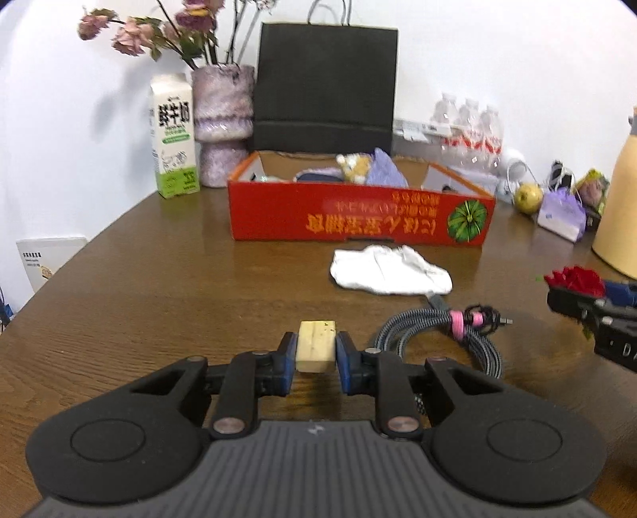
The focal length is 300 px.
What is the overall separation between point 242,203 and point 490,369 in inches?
10.97

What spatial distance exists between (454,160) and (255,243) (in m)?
0.500

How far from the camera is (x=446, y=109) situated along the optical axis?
0.551 m

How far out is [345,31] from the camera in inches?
16.05

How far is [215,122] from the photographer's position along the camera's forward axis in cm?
46.5

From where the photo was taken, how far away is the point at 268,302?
0.789 ft

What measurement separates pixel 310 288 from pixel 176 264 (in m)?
0.144

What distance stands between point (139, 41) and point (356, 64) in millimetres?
374

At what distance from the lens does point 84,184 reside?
613mm

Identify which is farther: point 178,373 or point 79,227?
point 79,227

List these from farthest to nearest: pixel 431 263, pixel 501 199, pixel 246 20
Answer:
pixel 501 199, pixel 246 20, pixel 431 263

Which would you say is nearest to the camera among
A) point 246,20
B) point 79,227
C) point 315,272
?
point 315,272

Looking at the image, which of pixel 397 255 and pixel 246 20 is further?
pixel 246 20

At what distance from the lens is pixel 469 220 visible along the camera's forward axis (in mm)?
332

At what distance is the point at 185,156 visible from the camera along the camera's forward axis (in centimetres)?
47.6

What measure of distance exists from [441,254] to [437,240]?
0.074 feet

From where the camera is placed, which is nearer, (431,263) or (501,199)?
(431,263)

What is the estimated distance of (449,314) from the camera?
20.2cm

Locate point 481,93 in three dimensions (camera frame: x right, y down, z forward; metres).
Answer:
(0.393, -0.410, 0.545)

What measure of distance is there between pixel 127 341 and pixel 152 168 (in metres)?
0.580

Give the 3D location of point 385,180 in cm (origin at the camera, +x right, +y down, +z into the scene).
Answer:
(9.5, -11.8, 39.6)

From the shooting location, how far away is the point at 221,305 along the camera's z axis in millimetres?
234

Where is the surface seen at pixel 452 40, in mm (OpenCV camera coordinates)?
(312, -515, 484)
